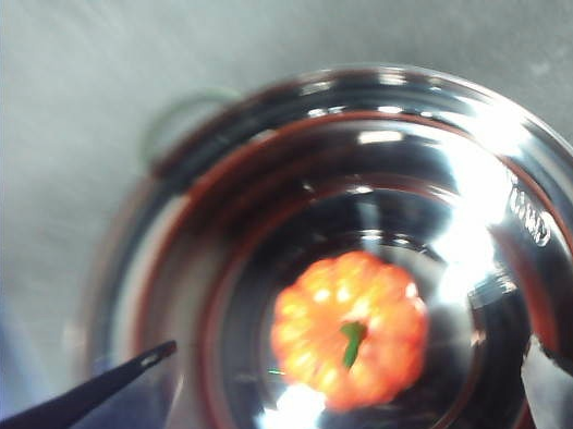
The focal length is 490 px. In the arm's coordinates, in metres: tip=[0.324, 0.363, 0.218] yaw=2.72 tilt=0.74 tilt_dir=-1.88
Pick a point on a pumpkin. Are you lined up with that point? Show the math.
Pumpkin: pixel (350, 329)
Where the gripper would land if lowered straight down: (382, 408)
Gap right in the picture ≈ -0.011 m
Gap up in the picture ≈ 0.026 m
Picture right, in the arm's axes = (cos(yaw), sin(yaw)) = (cos(2.72), sin(2.72)) = (-0.912, 0.409)
Picture up, in the arm's axes = (-sin(yaw), cos(yaw)) = (-0.409, -0.912)
Move = gap right × picture right + gap up × picture up = -0.011 × (-0.912, 0.409) + 0.026 × (-0.409, -0.912) = (-0.001, -0.028) m
Goal = tip + move = (0.324, 0.363) + (-0.001, -0.028) = (0.323, 0.335) m
Length of the move = √((-0.001)² + (-0.028)²) = 0.028 m
Lined up (within 0.02 m)? 0.028 ≥ 0.02, so no
